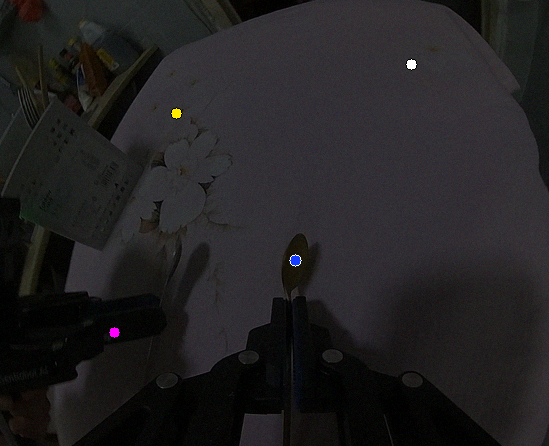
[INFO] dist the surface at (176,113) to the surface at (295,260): 9.4 inches.
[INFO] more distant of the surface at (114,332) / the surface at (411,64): The surface at (411,64).
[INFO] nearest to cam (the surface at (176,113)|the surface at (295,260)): The surface at (295,260).
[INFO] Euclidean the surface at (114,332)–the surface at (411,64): 11.3 inches.
